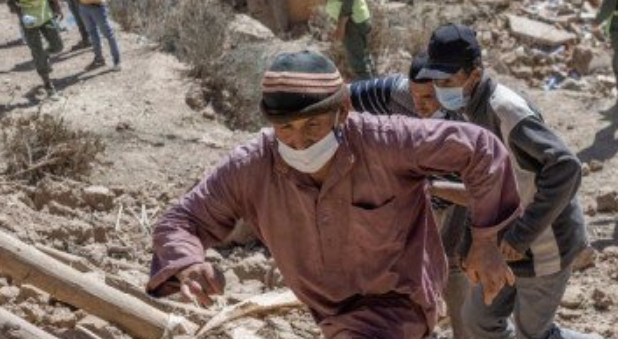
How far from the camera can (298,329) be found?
17.9ft

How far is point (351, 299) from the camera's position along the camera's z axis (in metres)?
3.27

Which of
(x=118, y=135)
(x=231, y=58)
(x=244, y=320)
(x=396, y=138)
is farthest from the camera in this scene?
(x=231, y=58)

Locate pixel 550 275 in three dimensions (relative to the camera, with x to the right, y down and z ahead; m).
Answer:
(0.89, 0.39, 4.55)

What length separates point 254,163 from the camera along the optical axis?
3.25 m

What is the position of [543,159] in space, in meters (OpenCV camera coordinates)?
(0.79, -0.03, 4.14)

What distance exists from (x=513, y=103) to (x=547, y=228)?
45 centimetres

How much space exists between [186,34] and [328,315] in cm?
731

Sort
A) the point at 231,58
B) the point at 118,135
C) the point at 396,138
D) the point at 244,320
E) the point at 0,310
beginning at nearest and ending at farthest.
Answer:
the point at 396,138, the point at 0,310, the point at 244,320, the point at 118,135, the point at 231,58

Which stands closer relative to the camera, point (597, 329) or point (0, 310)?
point (0, 310)

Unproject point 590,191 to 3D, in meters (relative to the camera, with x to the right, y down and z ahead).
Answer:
(1.95, 0.15, 8.50)

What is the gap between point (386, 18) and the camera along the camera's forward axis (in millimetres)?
11566

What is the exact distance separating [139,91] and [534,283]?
5.46 m

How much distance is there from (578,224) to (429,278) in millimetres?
1409

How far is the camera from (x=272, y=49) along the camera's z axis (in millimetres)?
10657

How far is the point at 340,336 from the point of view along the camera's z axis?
3.27 m

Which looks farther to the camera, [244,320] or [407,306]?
[244,320]

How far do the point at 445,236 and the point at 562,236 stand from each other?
0.52m

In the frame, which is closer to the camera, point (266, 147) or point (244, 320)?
point (266, 147)

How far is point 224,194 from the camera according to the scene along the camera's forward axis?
3282 millimetres

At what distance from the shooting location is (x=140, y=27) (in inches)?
470

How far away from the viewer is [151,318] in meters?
4.77

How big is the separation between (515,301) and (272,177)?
1.80 m
